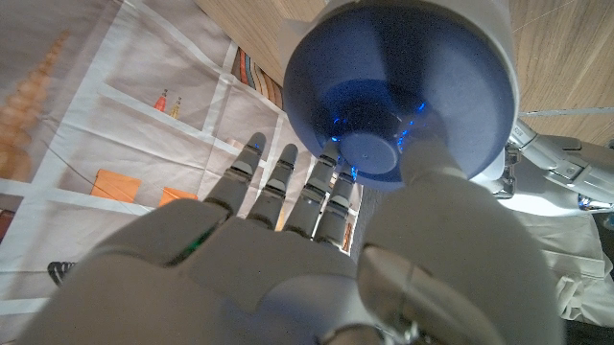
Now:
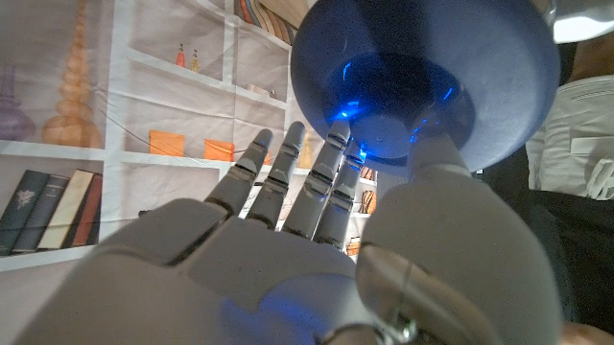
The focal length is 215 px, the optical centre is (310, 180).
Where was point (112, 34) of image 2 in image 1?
[89, 68]
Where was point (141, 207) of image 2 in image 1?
[55, 258]
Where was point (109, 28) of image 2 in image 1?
[87, 62]
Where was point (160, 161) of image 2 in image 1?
[101, 205]
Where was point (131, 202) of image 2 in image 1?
[43, 250]
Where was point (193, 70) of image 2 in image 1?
[171, 115]
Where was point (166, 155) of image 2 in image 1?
[111, 199]
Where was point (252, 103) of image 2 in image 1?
[229, 156]
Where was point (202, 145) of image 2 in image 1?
[160, 193]
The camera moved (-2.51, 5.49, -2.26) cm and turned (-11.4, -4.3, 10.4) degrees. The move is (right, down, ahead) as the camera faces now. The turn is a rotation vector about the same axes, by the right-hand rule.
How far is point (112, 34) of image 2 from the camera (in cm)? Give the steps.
Match in image 1: (89, 68)
Lens distortion: small, but non-square pixels can throw off triangulation
Depth ≈ 34.1 cm
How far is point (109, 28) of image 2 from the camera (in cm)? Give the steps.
Match in image 1: (87, 62)
Lens distortion: small, but non-square pixels can throw off triangulation
Depth ≈ 33.8 cm
